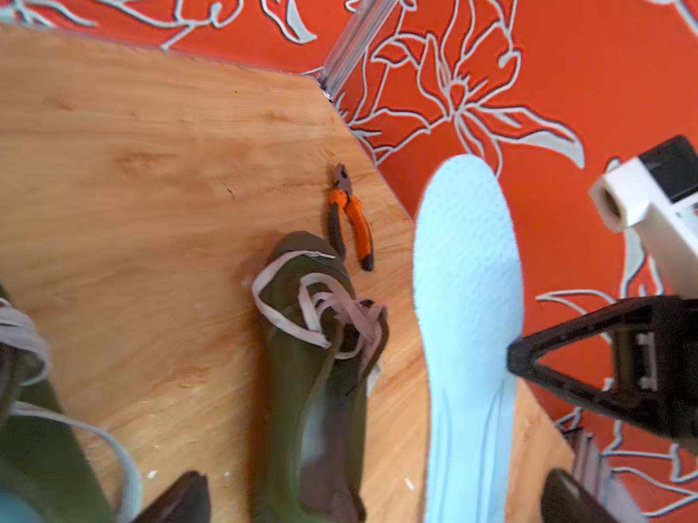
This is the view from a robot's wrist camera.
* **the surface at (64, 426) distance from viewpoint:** 7.5 in
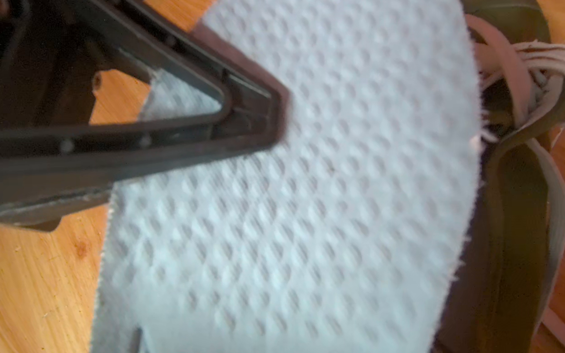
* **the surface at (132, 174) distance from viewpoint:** 2.7 in
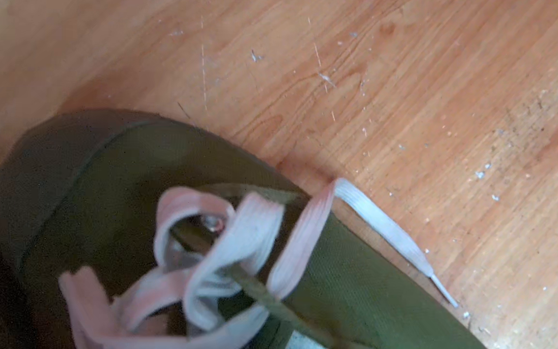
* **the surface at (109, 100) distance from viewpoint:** 8.0 in
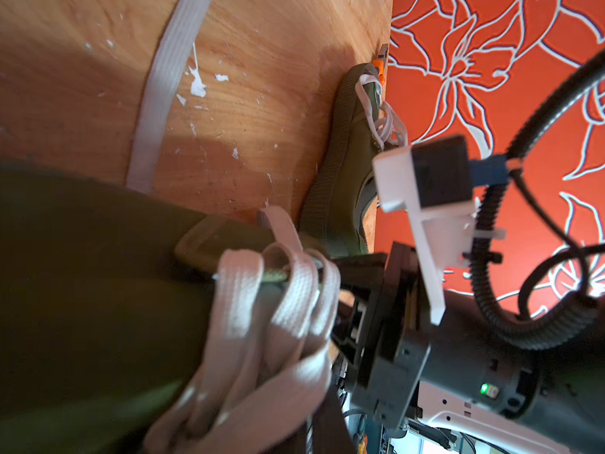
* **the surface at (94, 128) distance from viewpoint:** 4.0 in
